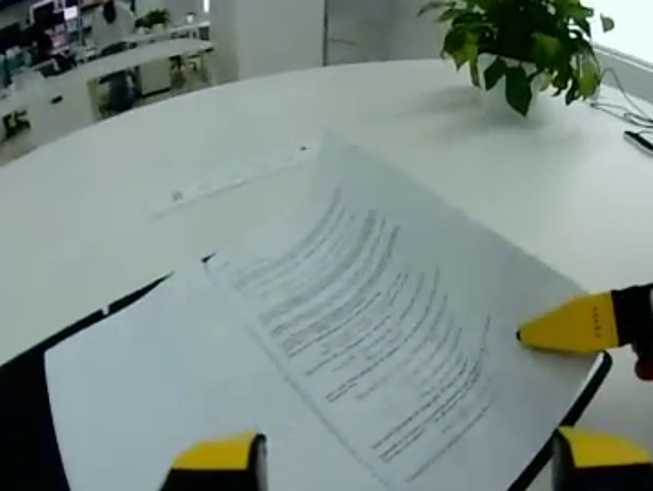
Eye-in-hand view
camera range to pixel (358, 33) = 306 cm
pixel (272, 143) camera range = 59 cm
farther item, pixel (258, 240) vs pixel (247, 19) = pixel (247, 19)
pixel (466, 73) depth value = 111 cm
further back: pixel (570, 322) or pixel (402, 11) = pixel (402, 11)
